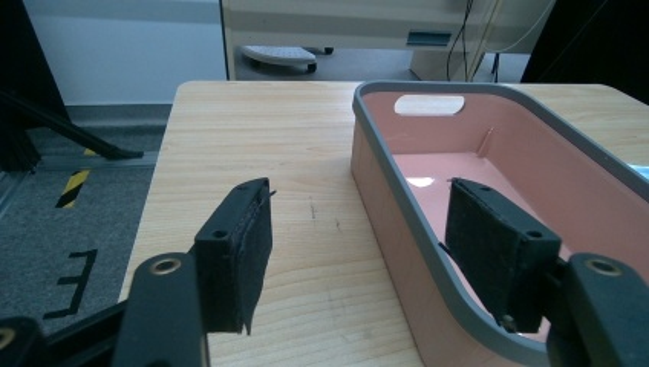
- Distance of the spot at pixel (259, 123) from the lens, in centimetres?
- 41.8 cm
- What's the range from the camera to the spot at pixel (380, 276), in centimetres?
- 26.3 cm
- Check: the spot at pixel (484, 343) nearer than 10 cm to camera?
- no
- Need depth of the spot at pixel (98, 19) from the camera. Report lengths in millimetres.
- 1134 mm
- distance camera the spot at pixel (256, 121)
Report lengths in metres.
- 0.420 m
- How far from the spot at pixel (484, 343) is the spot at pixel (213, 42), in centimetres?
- 139.1 cm
